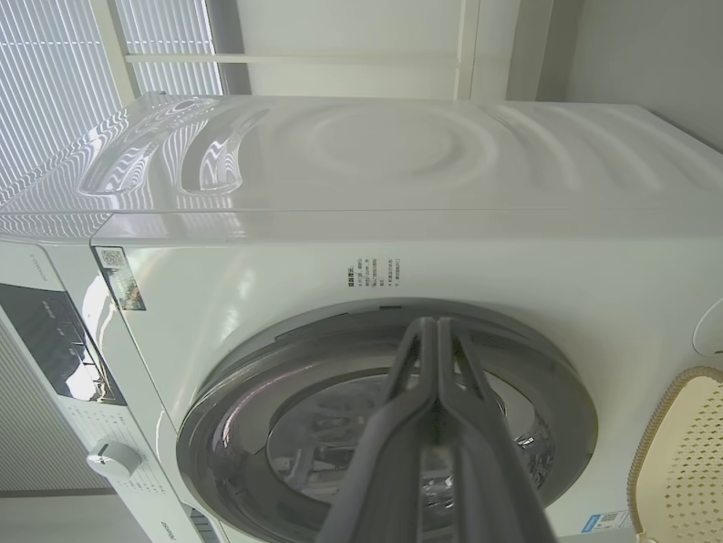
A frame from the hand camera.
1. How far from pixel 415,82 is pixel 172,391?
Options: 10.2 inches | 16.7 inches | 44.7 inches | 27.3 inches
44.7 inches
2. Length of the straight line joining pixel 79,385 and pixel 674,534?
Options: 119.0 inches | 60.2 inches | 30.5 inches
30.5 inches
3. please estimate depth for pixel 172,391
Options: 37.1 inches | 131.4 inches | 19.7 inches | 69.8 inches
19.7 inches
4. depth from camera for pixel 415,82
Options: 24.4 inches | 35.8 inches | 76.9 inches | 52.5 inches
52.5 inches
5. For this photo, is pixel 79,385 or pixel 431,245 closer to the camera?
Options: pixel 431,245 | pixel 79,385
pixel 431,245
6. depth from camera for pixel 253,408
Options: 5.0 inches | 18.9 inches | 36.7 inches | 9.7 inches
18.9 inches
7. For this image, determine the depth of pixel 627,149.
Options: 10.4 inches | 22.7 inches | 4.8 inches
22.7 inches
